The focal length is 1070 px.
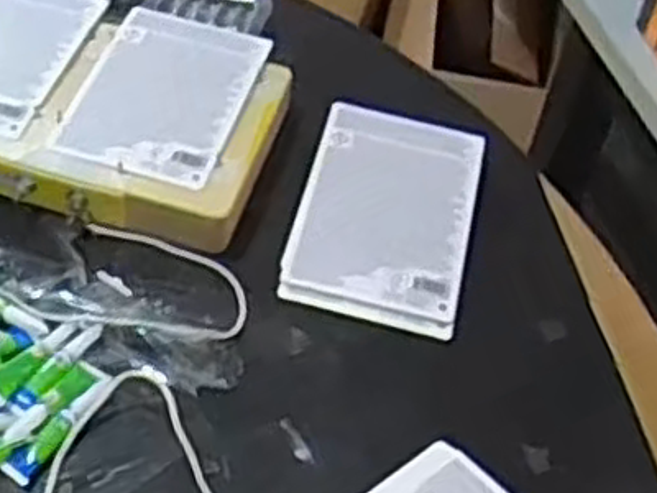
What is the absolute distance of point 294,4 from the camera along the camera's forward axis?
2.978 feet

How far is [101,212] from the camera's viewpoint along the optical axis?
0.709 meters

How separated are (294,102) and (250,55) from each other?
0.185 ft

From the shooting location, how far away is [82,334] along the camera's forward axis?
2.152ft

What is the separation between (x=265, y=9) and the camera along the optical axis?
2.922ft

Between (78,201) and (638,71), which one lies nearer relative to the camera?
(78,201)

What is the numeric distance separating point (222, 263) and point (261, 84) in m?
0.149

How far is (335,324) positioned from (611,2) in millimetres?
445

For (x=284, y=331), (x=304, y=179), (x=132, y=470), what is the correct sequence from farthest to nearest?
1. (x=304, y=179)
2. (x=284, y=331)
3. (x=132, y=470)

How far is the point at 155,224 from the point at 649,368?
1.084 ft

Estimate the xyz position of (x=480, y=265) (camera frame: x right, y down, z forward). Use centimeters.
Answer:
(10.0, 1.2, 73.3)

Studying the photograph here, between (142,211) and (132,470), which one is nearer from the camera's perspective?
(132,470)

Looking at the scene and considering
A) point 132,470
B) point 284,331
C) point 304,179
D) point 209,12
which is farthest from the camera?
point 209,12

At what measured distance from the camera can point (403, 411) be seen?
66.0cm

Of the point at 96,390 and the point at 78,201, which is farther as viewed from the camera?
the point at 78,201

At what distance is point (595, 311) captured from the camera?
0.737 meters

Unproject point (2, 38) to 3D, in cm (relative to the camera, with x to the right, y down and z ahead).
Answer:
(-24.6, -15.7, 78.3)

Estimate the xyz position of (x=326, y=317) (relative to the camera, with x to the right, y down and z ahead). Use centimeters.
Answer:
(-0.2, 4.6, 70.5)

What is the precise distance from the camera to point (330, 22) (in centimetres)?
89.8

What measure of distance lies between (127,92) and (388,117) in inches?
7.68

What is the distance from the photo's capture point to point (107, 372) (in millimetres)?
649

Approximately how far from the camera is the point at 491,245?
74.6cm

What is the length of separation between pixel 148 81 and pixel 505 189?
0.269 meters
